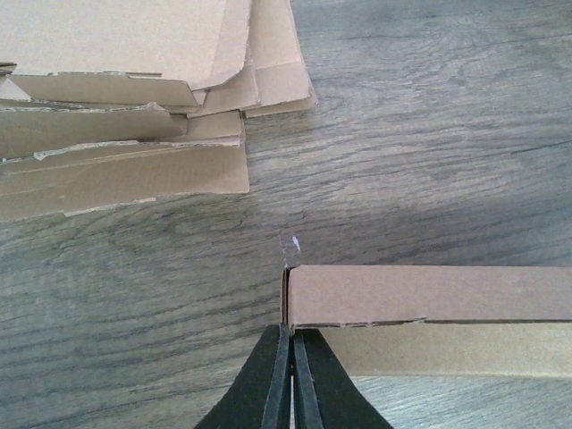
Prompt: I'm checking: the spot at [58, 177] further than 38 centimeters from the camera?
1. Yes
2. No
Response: 2

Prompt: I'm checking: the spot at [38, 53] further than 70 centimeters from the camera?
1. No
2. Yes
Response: 1

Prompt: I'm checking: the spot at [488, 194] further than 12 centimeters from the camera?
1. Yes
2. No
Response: 1

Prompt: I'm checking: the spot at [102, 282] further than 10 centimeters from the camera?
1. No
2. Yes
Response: 2

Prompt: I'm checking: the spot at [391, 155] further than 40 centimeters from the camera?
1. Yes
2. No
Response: 2

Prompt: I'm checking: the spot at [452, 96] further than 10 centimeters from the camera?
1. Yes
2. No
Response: 1

